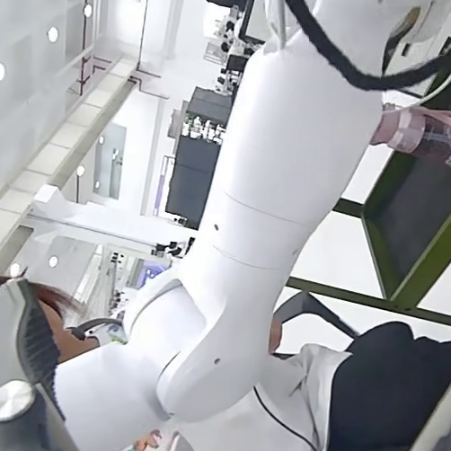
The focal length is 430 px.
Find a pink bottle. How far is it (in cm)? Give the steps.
Position in the image: (442, 137)
Endpoints: (423, 158), (437, 110)
Apparent size = sqrt((437 - 423)^2 + (158 - 110)^2) = 50 px
True size: about 8.6 cm
Distance = focal length * true size / apparent size = 430 * 8.6 / 50 = 74.0 cm
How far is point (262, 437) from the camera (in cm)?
71.4
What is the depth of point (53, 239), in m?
5.522
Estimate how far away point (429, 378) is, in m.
0.631
